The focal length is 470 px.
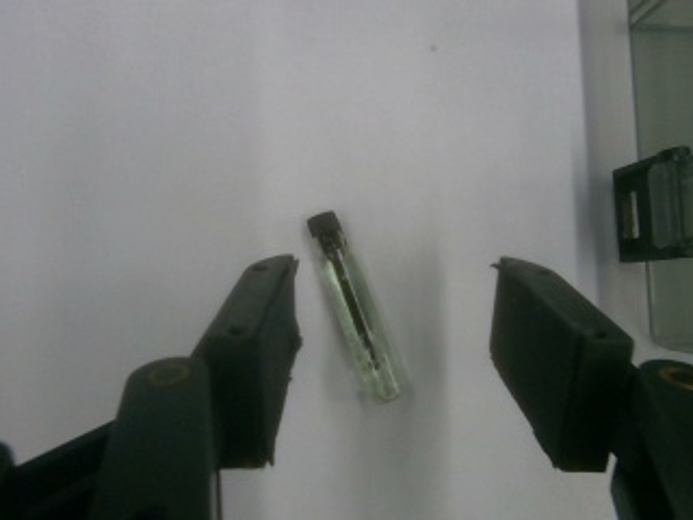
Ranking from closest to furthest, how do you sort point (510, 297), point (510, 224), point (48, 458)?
point (48, 458) < point (510, 297) < point (510, 224)

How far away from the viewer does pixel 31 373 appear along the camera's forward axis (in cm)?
12.4

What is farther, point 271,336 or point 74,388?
point 74,388

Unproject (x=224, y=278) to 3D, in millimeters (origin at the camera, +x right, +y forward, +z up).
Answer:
(-33, 128, -5)

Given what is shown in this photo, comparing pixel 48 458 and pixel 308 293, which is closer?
pixel 48 458

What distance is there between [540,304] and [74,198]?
119 millimetres

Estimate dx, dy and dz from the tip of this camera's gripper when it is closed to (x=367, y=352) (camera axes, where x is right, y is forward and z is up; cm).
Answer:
(-0.5, 1.3, -1.8)

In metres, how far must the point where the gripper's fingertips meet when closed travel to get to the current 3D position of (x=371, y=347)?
0.021

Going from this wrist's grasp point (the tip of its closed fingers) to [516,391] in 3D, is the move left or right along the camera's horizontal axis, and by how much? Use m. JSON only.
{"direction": "right", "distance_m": 0.022}

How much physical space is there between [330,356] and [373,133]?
6.3 centimetres

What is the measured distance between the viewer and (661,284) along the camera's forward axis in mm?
127

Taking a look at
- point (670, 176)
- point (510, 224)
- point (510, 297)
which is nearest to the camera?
point (510, 297)

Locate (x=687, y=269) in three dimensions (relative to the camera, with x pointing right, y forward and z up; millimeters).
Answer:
(85, 115, -2)

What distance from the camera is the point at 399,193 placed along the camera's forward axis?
0.435 ft

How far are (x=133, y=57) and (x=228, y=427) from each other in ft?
0.355

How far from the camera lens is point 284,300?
90 millimetres

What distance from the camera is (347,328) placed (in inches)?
4.97

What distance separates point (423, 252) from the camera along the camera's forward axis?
133 millimetres

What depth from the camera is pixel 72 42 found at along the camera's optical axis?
0.129m

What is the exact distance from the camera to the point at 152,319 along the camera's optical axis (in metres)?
0.127

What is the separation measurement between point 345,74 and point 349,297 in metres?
0.063

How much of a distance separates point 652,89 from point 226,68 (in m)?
0.119

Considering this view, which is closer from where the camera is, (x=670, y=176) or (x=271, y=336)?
(x=271, y=336)

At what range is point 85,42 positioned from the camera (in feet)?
0.424

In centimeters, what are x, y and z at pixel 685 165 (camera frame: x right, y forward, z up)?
(8.0, 10.9, 2.2)

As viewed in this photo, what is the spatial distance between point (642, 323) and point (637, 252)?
26mm

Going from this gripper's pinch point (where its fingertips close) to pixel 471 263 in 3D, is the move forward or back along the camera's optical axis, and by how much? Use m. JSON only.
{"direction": "forward", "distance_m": 0.021}
